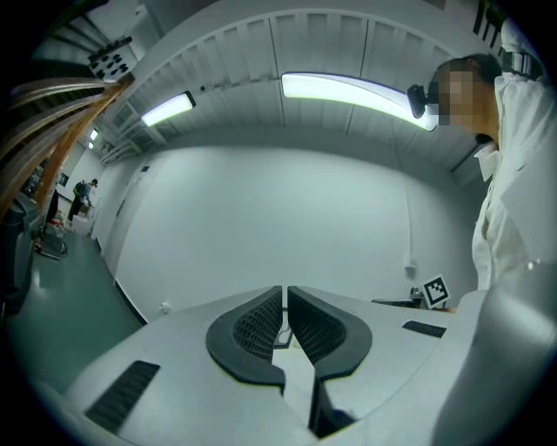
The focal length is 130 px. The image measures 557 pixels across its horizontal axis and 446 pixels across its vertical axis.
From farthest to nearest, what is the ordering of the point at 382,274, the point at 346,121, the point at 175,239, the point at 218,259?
the point at 346,121
the point at 175,239
the point at 218,259
the point at 382,274

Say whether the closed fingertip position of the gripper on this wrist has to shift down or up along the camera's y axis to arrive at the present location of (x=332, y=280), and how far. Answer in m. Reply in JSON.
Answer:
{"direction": "down", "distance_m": 0.311}

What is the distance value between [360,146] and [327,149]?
1.218ft

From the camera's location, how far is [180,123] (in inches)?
60.59

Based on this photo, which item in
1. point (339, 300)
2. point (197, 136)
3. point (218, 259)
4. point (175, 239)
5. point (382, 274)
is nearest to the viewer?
point (339, 300)

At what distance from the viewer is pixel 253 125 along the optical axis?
57.57 inches

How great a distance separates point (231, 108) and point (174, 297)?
2101 mm

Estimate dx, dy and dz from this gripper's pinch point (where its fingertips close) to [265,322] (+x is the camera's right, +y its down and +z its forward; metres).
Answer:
(-0.020, 0.019, -0.030)

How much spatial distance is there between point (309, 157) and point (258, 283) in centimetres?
113.5

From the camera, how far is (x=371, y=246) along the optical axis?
794mm

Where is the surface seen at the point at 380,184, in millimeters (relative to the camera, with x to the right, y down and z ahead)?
(849, -327, 956)

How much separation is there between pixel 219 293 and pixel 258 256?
0.39 m

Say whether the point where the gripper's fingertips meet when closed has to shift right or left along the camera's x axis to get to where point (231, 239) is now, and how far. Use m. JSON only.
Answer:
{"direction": "left", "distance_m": 0.389}

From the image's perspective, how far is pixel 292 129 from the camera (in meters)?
1.33

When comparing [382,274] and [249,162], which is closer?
[382,274]

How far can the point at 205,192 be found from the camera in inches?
45.08

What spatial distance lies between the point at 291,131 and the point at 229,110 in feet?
2.81

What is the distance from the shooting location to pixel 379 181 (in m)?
0.97

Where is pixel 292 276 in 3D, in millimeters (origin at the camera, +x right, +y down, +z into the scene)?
(68, 345, 796)

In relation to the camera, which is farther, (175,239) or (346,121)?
(346,121)

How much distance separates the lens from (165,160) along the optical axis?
1.53m

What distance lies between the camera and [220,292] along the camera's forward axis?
0.81 metres

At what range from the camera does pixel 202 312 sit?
2.40 inches

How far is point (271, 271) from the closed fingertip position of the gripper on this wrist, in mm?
766

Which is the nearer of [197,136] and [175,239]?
[175,239]

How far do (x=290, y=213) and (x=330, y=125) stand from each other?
1.15 metres

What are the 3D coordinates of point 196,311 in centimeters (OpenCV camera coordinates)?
(-5.1, 5.3, 6.1)
